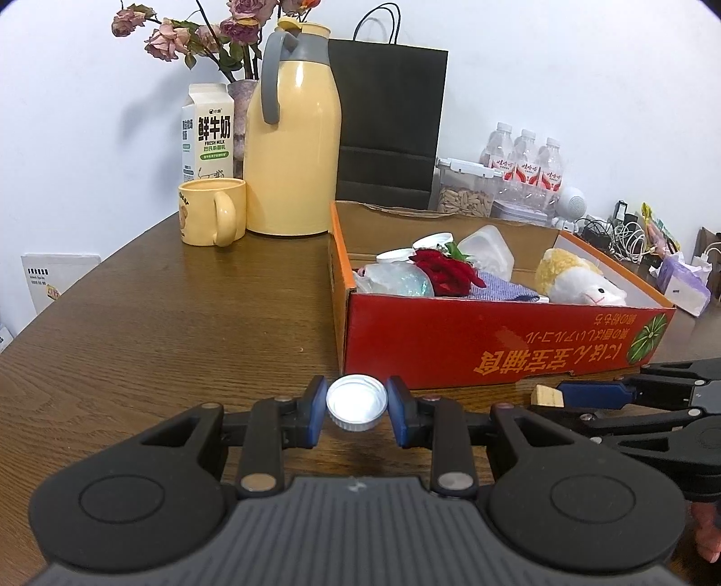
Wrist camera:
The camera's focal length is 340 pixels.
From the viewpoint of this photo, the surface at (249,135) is 15.8 inches away.
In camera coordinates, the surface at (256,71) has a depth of 18.1 inches.
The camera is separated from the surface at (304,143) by 15.9 inches.
